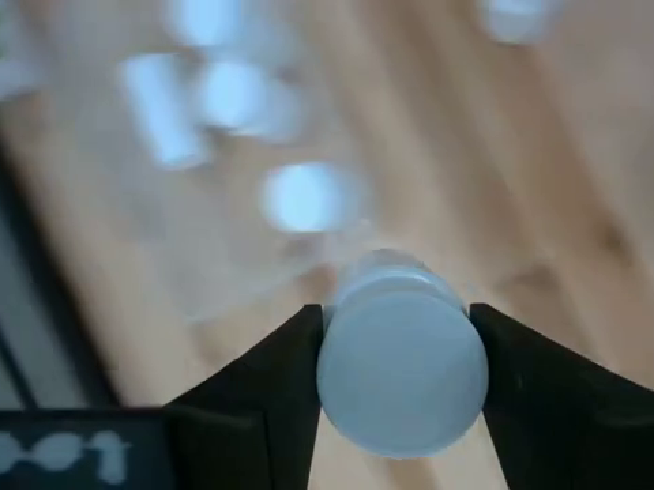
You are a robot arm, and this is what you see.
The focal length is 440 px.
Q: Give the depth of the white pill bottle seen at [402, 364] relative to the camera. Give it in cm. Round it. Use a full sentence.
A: The white pill bottle seen at [402, 364] lies at roughly 9 cm from the camera.
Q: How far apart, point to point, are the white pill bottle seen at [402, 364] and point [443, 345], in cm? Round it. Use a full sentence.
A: In the real scene, the white pill bottle seen at [402, 364] and point [443, 345] are separated by 1 cm, point to point.
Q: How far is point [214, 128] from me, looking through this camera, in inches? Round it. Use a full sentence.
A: Point [214, 128] appears at a camera distance of 13 in.
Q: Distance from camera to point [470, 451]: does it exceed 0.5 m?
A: No
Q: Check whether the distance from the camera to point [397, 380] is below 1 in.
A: No
